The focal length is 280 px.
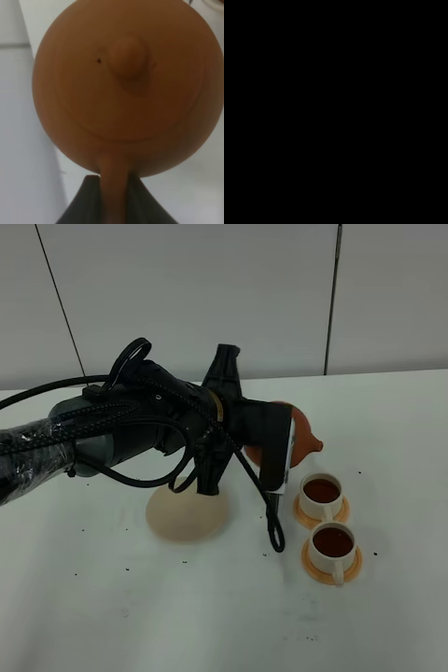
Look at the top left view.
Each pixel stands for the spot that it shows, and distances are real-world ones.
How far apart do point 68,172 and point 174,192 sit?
102 mm

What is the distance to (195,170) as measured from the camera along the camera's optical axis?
203 millimetres

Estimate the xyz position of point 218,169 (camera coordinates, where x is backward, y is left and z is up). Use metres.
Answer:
(-0.194, -0.071, -0.039)

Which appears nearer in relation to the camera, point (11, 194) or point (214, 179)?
point (214, 179)

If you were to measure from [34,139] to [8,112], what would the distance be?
0.041m

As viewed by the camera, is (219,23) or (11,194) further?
(11,194)

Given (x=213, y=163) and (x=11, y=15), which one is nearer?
(x=213, y=163)

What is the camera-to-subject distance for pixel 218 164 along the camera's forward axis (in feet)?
0.635

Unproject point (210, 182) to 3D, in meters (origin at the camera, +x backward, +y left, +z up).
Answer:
(-0.198, -0.067, -0.048)

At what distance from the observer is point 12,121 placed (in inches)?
11.53

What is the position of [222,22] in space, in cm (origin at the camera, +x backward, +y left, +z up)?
(-17.7, -6.7, 5.5)

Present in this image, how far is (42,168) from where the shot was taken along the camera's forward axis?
0.939ft

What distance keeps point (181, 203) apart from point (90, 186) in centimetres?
14.0

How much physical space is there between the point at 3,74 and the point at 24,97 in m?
0.035

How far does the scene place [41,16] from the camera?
0.245 m

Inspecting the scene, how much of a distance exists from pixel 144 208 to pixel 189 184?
138 mm

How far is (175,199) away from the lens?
0.212 m

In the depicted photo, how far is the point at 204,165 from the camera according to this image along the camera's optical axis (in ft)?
0.653

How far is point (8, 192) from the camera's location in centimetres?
30.3

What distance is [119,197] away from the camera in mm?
93

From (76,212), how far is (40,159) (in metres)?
0.219
